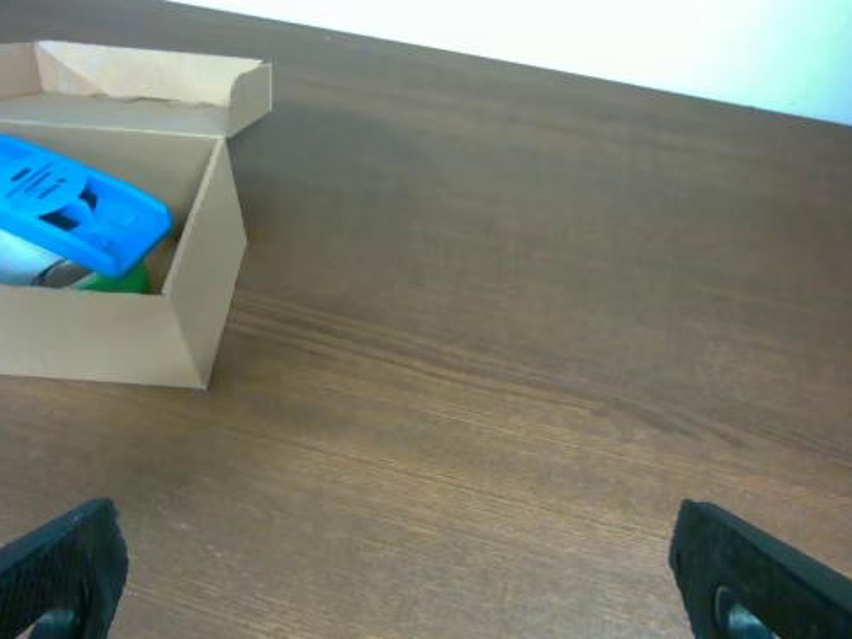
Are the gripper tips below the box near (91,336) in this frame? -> Yes.
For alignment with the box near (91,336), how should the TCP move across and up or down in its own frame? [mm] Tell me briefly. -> Move 179 mm left and 74 mm down.
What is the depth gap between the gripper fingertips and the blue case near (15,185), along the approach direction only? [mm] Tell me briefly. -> 263 mm or so.
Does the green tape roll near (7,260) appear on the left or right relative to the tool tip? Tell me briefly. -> Left, that's it.
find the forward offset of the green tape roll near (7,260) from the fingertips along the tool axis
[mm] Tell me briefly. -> Approximately 265 mm.
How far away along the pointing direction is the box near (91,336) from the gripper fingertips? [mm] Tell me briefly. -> That'd be 220 mm.
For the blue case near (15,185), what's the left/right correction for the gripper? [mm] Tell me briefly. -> Best guess: 229 mm left.
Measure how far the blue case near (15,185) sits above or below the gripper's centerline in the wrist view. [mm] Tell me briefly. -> I'd say 3 mm up.
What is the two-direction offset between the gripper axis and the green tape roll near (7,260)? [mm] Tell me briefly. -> The gripper should go 248 mm left and 44 mm down.
